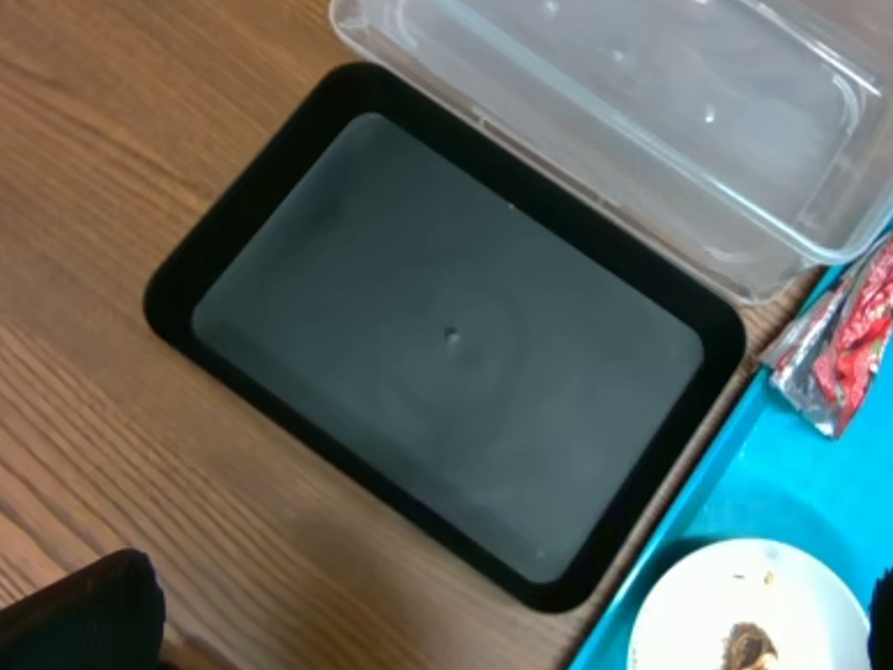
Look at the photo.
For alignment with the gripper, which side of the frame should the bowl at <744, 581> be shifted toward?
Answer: left
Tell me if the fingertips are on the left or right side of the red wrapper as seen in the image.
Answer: left
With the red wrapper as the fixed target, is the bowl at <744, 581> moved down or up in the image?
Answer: up
